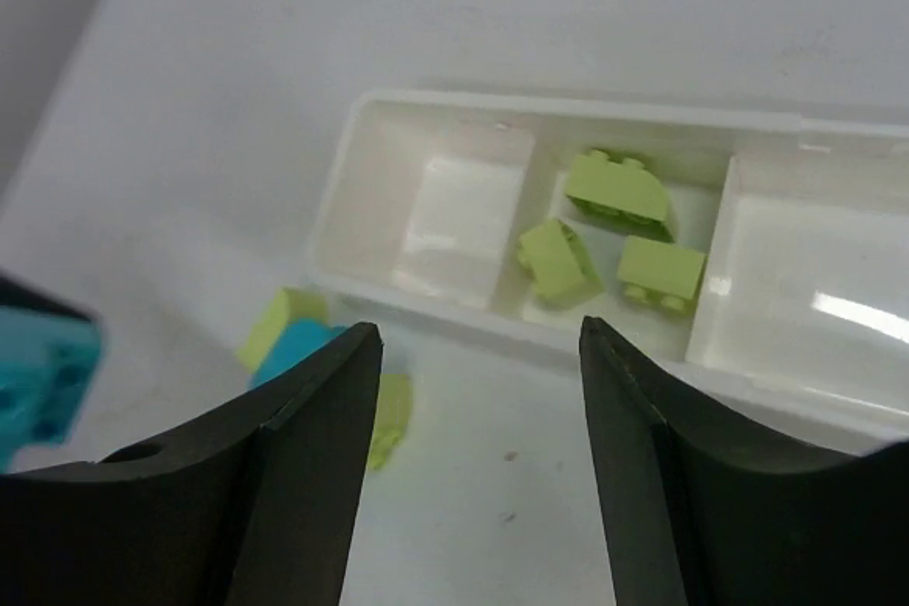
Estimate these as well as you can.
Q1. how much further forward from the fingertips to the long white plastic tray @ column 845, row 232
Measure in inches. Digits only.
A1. 3.3

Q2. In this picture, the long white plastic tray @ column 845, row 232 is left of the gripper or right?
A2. right

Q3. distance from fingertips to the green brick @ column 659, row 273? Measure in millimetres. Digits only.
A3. 114

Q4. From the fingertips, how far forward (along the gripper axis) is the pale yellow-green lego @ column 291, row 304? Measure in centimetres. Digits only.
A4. 11.0

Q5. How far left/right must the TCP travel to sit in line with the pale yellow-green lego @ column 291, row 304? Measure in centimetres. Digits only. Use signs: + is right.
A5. -10.6

